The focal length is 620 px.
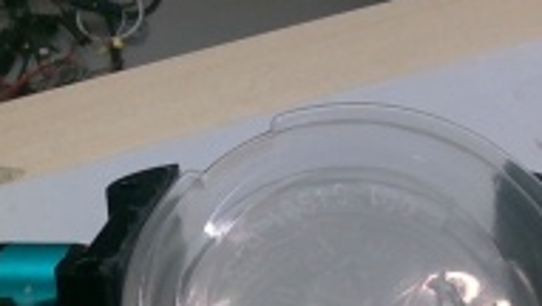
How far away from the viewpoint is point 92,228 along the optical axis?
11.15 inches

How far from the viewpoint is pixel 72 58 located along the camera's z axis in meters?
1.256

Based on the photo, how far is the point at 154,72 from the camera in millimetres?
359

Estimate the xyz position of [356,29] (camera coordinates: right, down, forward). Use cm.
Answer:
(5.2, -7.4, 38.0)

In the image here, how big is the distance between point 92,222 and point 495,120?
20.6cm

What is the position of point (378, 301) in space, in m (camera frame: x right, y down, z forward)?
(0.015, 0.021, 0.086)

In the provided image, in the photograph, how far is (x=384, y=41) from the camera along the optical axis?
37.5cm

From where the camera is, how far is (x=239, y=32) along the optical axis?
1.284 meters

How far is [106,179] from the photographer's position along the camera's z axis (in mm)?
298

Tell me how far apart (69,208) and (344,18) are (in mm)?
203

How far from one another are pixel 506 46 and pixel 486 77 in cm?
5.3

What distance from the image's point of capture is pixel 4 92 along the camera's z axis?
1210 mm

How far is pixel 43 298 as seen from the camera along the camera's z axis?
8.3 centimetres

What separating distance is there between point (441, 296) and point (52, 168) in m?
0.266

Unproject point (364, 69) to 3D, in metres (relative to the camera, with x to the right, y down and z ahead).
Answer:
(0.054, -0.048, 0.362)

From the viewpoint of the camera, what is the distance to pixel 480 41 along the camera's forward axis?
0.374 m
